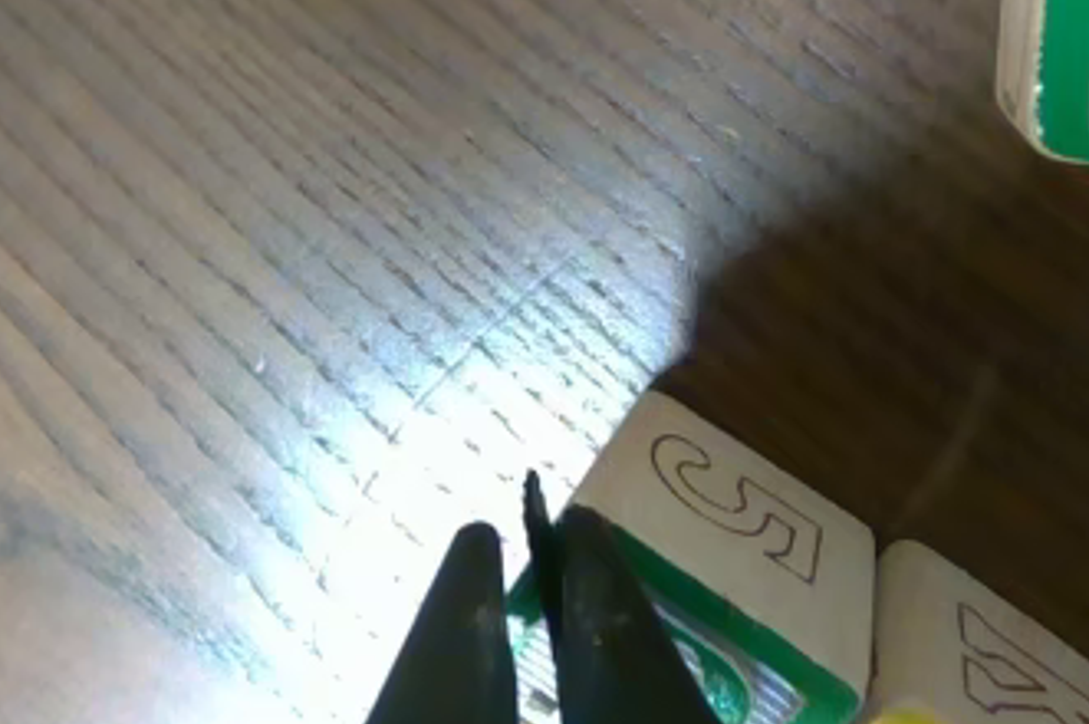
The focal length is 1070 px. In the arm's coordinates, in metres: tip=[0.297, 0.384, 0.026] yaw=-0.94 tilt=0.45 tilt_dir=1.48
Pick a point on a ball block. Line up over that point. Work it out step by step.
Ball block: pixel (751, 554)
Going straight down, the gripper lands at: (599, 477)
Error right in the image ~ 0.020 m
Error up in the image ~ 0.002 m
Image right, in the arm's axes = (cos(yaw), sin(yaw)) = (cos(-0.94), sin(-0.94)) = (0.590, -0.808)
Image up, in the arm's axes = (-sin(yaw), cos(yaw)) = (0.808, 0.590)
Move = error right * image right + error up * image up = 0.020 * (0.590, -0.808) + 0.002 * (0.808, 0.590) = (0.013, -0.015) m
New position = tip + move = (0.297, 0.384) + (0.013, -0.015) = (0.310, 0.369) m
Length of the move = sqrt(0.013**2 + (-0.015)**2) = 0.01985 m
Lined up before the move (within 0.02 m)? 0.01985 < 0.02, so yes
